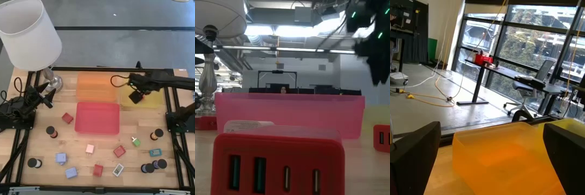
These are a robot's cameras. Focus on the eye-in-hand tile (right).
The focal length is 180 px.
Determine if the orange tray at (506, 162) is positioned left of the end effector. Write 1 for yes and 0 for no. 0
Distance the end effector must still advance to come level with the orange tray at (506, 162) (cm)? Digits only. 24.3
